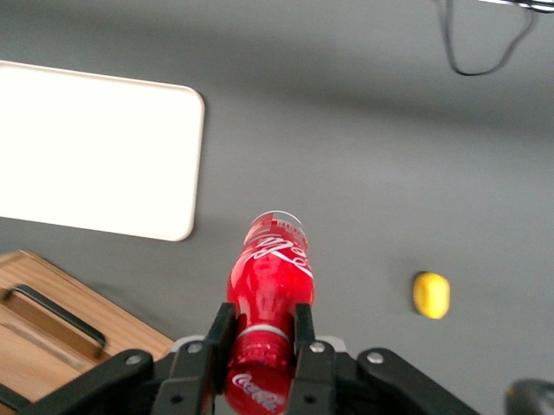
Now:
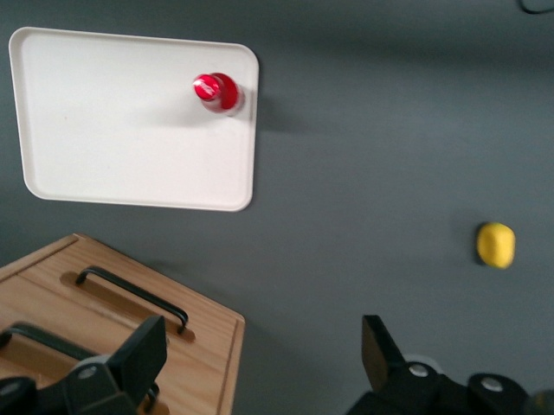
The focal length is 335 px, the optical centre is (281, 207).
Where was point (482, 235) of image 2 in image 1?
[418, 285]
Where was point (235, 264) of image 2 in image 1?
[173, 292]
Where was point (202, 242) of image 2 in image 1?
[143, 268]
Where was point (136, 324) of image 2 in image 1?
[52, 344]
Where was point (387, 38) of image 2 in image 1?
[326, 89]
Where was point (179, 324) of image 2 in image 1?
[100, 348]
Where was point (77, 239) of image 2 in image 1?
[22, 255]
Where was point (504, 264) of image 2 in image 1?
[437, 315]
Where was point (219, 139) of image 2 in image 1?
[164, 172]
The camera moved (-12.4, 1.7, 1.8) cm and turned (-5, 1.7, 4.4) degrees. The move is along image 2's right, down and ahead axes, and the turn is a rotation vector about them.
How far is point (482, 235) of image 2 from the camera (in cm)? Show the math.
Match in image 1: (418, 285)
Lens distortion: small
Without the rotation = (418, 285) rotated by (5, -1.7, -4.4) degrees = (409, 244)
Shift in x = 409 - 482 = -73 px
Pixels from centre = 409 - 281 = 128 px
Depth = (focal length × move right - pixels from centre × move ahead) / shift = (335 × (-12.4) - 128 × 1.8) / (-73) = (-4154 - 230.4) / (-73) = -4384.4 / (-73) = 60.1 cm
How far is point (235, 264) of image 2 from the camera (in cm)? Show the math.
Match in image 1: (173, 292)
Lens distortion: small
Without the rotation = (173, 292) rotated by (5, -1.7, -4.4) degrees = (170, 270)
Shift in x = 170 - 235 = -65 px
Pixels from centre = 170 - 281 = -111 px
Depth = (focal length × move right - pixels from centre × move ahead) / shift = (335 × (-12.4) - (-111) × 1.8) / (-65) = (-4154 - (-199.8)) / (-65) = -3954.2 / (-65) = 60.8 cm
